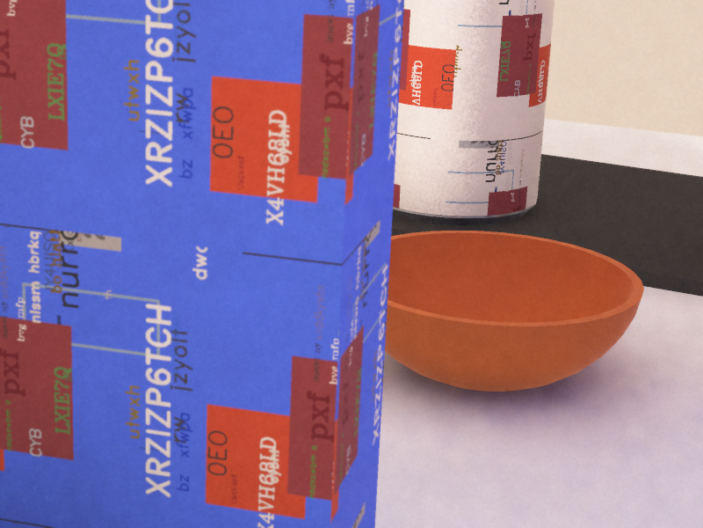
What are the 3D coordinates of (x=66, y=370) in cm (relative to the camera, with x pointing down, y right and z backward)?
(1.8, -4.7, -23.2)

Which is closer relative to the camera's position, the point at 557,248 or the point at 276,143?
the point at 276,143

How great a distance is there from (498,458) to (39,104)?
19.1 cm

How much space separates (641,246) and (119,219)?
356 millimetres

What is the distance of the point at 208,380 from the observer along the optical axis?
226 millimetres

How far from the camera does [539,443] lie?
381 mm

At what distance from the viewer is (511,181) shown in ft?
1.836

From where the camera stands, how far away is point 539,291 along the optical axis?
18.01 inches

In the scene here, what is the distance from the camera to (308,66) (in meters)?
0.207

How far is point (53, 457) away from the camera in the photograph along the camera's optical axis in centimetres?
23.7

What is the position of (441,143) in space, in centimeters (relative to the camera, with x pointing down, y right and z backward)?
(-4.7, 3.5, -54.8)

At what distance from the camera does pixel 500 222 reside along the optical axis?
0.567 m

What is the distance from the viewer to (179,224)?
21.9 centimetres

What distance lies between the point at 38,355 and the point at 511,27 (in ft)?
1.124

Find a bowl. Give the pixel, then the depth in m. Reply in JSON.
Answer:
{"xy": [503, 294], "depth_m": 0.461}

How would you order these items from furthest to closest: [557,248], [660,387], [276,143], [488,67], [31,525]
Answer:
1. [488,67]
2. [557,248]
3. [660,387]
4. [31,525]
5. [276,143]

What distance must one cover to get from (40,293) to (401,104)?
33.7 centimetres

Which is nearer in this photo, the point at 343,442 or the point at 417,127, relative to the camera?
the point at 343,442
